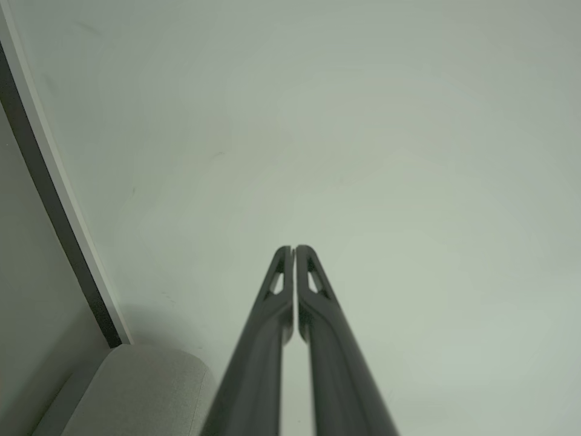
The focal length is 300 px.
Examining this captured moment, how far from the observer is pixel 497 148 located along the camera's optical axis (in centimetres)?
55.9

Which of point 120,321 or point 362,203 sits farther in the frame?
point 120,321

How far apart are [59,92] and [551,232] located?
1.022 m

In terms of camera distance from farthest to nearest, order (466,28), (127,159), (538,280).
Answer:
(538,280)
(127,159)
(466,28)

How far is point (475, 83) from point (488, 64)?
1.28 inches

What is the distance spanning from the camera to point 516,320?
30.33 inches

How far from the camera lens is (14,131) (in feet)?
1.734

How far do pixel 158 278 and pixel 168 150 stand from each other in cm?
32.5

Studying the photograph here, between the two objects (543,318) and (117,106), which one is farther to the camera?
(543,318)

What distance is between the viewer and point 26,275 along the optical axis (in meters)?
0.555

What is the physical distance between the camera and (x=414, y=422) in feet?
3.336

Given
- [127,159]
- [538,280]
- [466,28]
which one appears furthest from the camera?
[538,280]

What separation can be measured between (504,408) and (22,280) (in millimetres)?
1441

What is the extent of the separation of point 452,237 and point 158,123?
25.42 inches

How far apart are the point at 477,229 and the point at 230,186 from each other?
1.757 feet

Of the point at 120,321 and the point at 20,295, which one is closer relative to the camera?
the point at 20,295

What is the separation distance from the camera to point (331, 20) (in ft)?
1.533

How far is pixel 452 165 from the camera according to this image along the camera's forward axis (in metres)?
0.576

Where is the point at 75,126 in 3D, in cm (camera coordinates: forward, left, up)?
(53.4, 39.7, 16.8)

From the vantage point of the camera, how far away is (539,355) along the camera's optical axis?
837mm

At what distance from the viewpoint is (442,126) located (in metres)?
0.542

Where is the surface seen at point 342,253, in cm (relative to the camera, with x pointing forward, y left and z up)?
(67.3, -11.8, -8.1)

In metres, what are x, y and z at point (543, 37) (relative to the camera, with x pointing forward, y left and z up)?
(0.474, -0.413, 0.294)
